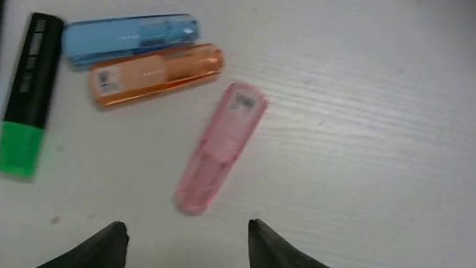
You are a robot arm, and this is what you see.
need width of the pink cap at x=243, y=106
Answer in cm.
2.5 centimeters

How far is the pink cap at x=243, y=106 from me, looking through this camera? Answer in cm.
21.3 centimeters

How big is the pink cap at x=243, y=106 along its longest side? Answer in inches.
3.4 inches

